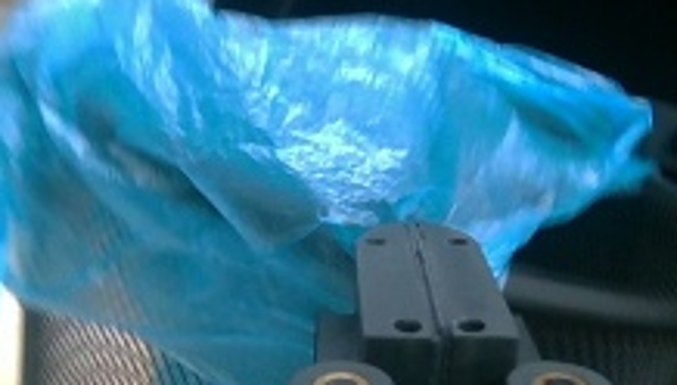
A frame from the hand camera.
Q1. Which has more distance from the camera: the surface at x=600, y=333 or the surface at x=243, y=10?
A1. The surface at x=243, y=10, I'd say.

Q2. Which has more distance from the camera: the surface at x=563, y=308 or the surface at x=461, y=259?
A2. The surface at x=563, y=308, I'd say.

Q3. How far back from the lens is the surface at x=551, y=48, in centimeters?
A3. Estimated at 129.6 centimetres.

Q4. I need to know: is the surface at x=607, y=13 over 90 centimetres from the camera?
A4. Yes

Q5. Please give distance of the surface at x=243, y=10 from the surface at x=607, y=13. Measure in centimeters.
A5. ~77.4 centimetres

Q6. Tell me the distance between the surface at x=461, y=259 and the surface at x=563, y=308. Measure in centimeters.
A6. I get 7.5 centimetres.

